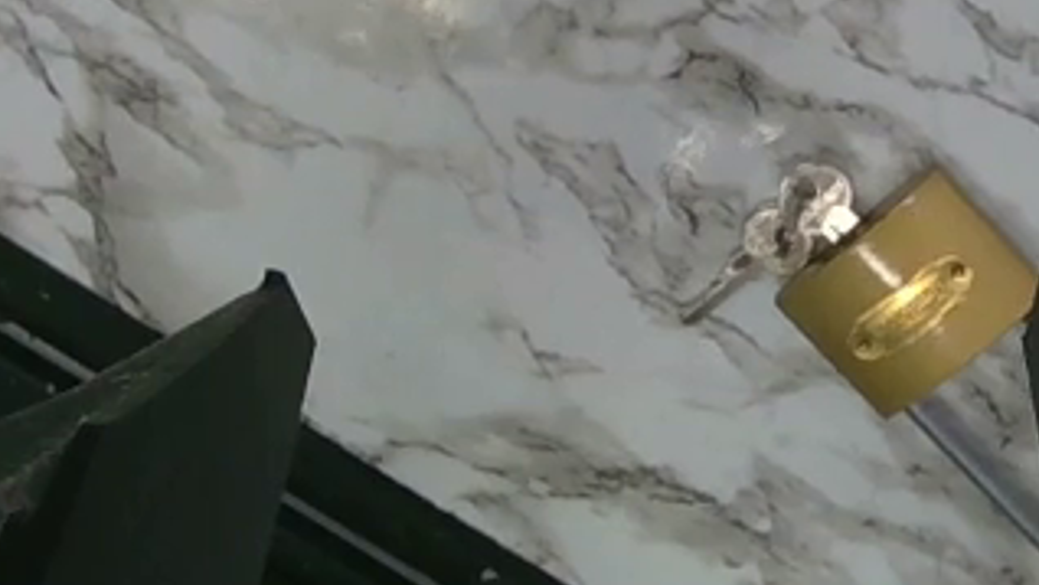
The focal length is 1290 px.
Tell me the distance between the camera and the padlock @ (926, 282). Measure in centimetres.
33.2 cm
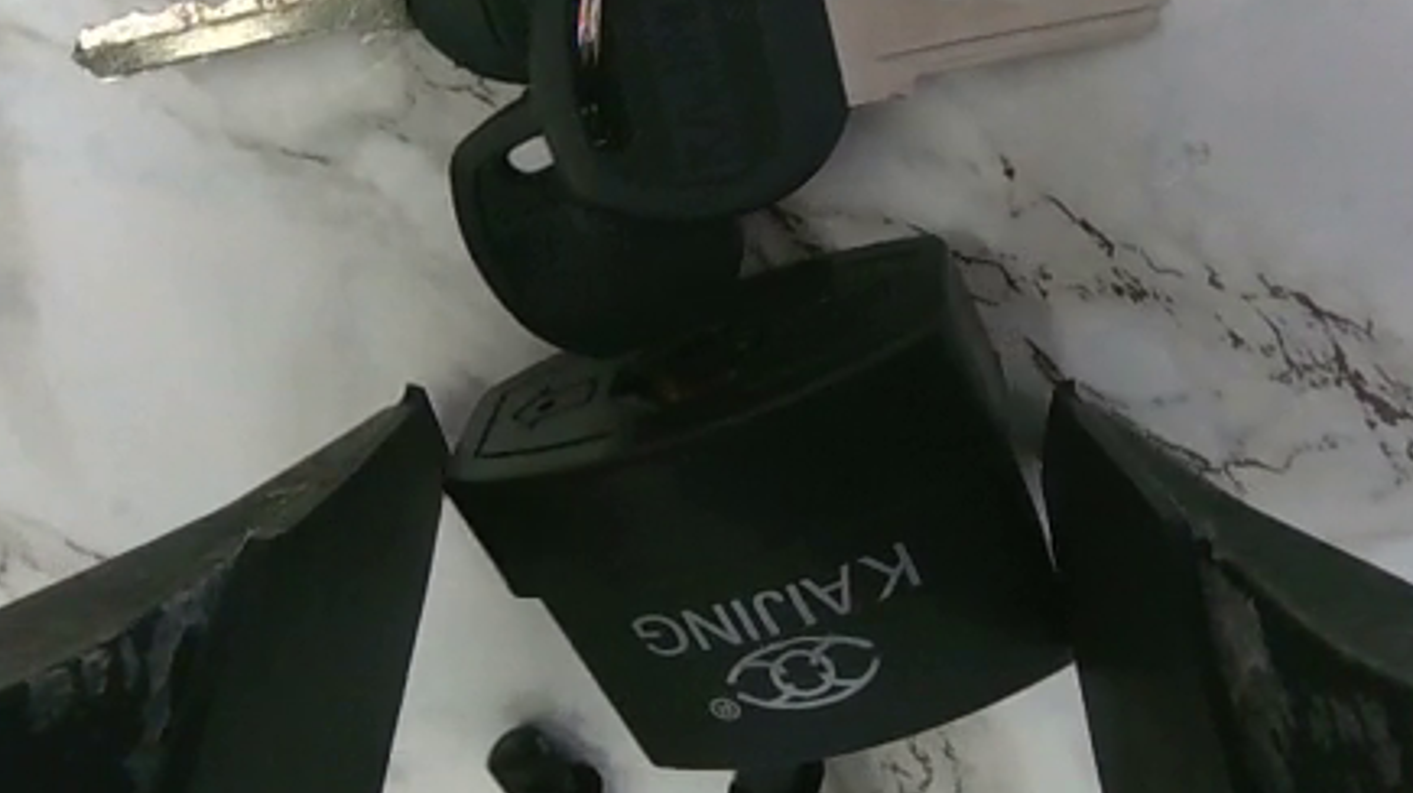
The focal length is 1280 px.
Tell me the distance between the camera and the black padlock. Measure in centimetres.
12.6 cm
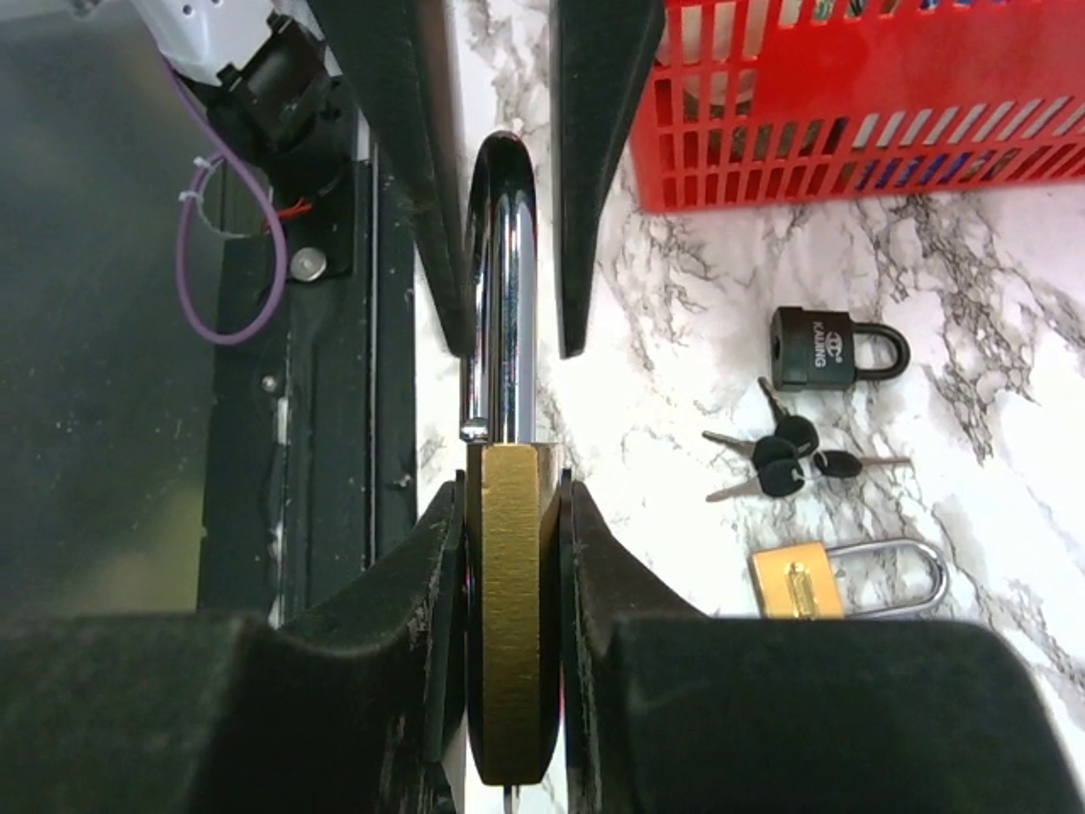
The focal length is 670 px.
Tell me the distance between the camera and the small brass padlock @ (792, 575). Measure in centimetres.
40.8 cm
